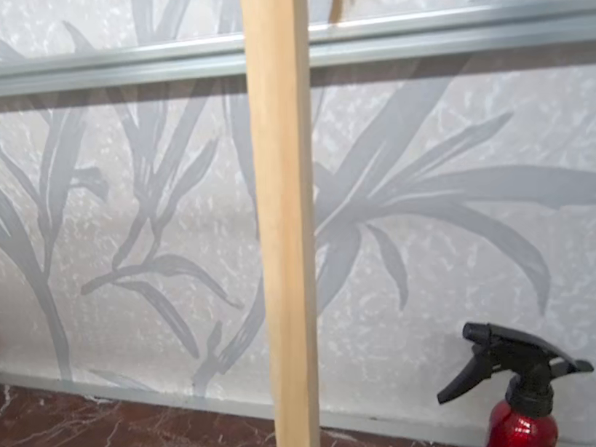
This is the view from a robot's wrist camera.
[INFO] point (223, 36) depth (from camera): 466 millimeters
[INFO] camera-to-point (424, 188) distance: 502 millimeters
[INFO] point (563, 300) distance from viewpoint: 527 millimeters
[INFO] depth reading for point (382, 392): 593 millimeters
